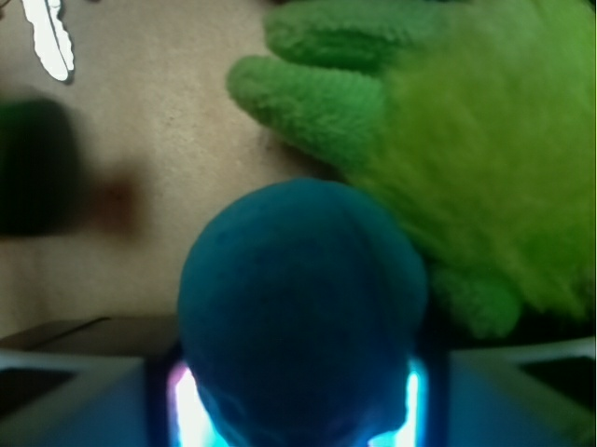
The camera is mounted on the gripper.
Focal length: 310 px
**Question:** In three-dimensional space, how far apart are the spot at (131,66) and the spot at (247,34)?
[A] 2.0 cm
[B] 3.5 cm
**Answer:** [A]

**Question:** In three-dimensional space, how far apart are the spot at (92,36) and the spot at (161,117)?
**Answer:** 1.9 cm

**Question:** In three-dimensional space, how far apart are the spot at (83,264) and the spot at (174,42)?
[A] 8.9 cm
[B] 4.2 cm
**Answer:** [B]

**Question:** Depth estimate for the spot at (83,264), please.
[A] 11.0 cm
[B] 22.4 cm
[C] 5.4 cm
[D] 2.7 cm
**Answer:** [C]

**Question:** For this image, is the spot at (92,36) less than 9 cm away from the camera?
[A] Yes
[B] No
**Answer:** [A]

